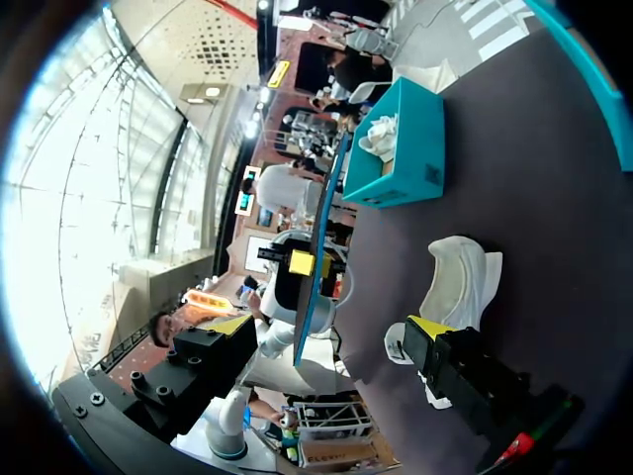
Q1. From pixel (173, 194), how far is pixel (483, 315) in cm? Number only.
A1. 690

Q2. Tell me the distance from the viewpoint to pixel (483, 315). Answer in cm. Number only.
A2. 26

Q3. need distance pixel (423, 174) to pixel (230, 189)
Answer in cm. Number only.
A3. 760

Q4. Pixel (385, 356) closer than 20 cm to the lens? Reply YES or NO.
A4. NO

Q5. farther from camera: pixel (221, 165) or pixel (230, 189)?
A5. pixel (230, 189)

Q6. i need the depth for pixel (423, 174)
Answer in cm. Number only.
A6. 40

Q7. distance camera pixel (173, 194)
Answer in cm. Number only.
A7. 480

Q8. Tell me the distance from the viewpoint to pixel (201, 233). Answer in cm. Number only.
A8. 639

